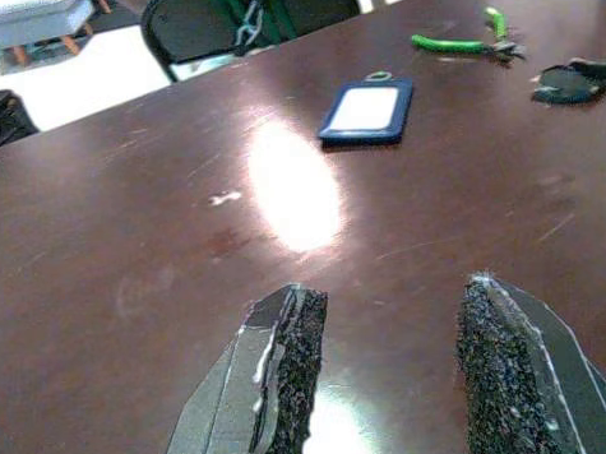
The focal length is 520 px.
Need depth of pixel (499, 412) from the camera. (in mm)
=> Maybe 82 mm.
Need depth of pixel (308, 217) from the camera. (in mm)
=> Maybe 363 mm.
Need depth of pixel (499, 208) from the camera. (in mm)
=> Maybe 321 mm.
